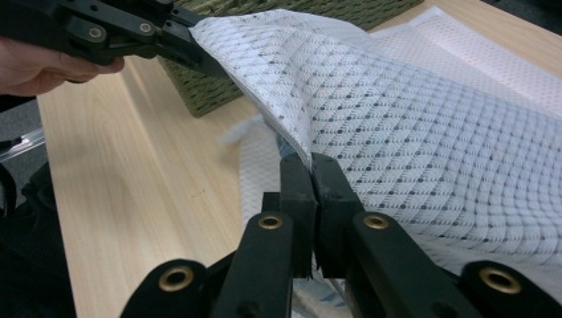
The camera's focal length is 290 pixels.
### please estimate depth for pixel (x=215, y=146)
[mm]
Roughly 311 mm

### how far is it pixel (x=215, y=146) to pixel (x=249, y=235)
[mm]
Roughly 253 mm

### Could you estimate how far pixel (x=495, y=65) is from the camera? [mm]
Roughly 322 mm

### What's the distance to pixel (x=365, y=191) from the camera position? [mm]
Roughly 153 mm

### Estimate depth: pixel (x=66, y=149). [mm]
Roughly 334 mm

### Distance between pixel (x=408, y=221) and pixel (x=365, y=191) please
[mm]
Roughly 28 mm

